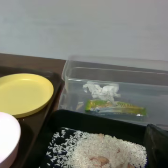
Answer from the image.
Query: How far are the gripper fingertips from the plate @ (17,94)? Roughly is fine.
Result: 0.33 m.
